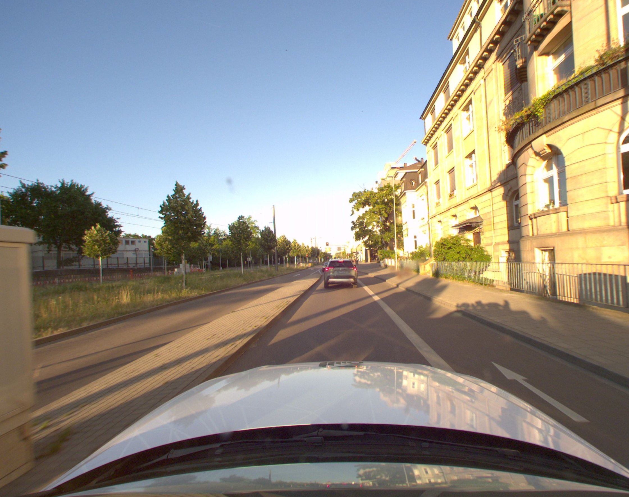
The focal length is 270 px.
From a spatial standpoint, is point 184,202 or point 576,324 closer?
point 576,324

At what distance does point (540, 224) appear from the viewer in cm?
908

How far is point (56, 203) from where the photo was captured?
154 ft

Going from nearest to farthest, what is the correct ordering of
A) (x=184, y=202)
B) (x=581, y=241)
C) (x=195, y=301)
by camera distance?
(x=581, y=241) → (x=195, y=301) → (x=184, y=202)

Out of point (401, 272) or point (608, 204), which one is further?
point (401, 272)

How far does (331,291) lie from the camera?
13748 millimetres

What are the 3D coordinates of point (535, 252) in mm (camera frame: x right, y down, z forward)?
(8084, 131, 9292)

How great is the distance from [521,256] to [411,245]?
2281 cm

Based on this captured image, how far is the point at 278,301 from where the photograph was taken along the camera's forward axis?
10.2 m

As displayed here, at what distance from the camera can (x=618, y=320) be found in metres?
4.92

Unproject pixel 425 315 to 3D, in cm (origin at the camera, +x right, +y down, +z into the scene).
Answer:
(303, 181, 712)

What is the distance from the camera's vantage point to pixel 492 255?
48.6ft

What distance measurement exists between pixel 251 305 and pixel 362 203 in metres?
36.2

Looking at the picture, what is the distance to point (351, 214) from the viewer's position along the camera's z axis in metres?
45.2

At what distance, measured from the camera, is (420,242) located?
32875 mm

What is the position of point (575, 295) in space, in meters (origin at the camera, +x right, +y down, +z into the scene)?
(8.08, 1.41, 7.70)

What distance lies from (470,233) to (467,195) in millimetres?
2851

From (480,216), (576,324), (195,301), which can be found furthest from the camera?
(480,216)

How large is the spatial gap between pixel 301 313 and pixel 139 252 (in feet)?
227

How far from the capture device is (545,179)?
965cm

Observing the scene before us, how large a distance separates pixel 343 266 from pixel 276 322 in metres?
8.54

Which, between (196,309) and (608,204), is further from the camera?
(196,309)

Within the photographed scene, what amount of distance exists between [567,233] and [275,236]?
3207 cm
